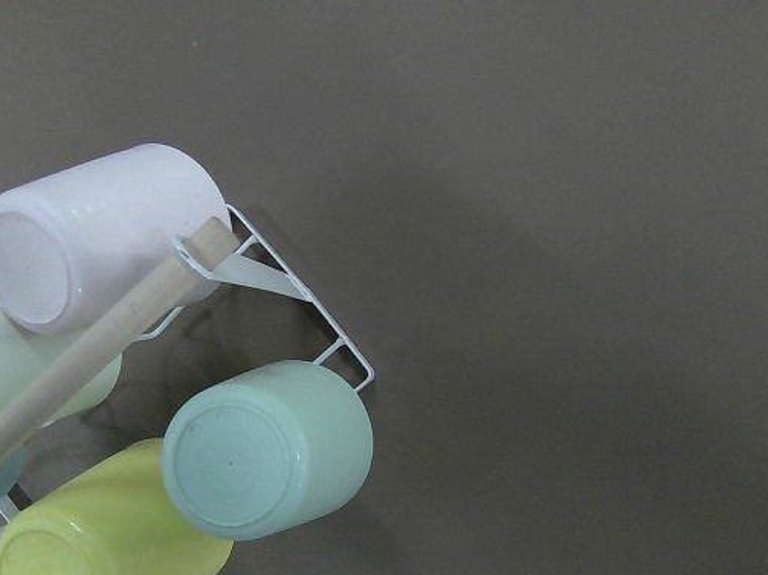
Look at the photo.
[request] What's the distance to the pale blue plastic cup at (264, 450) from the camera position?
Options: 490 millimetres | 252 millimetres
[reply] 252 millimetres
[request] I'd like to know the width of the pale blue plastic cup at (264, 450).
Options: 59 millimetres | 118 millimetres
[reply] 59 millimetres
